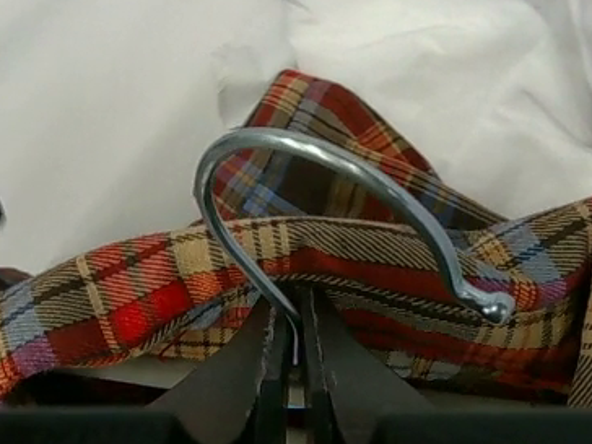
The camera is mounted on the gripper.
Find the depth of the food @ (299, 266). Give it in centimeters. no food visible
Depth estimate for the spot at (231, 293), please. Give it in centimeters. 13.8
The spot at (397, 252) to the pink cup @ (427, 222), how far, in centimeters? not in view
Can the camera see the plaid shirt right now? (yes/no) yes
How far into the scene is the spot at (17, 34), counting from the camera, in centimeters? 59.9
